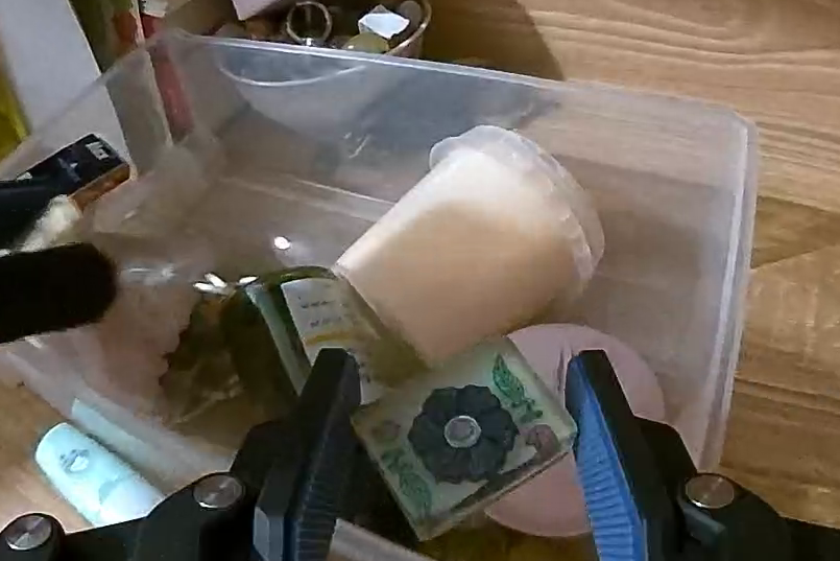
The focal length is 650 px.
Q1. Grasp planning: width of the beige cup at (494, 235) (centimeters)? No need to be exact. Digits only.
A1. 7

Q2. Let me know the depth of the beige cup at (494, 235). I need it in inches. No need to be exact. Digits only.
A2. 7

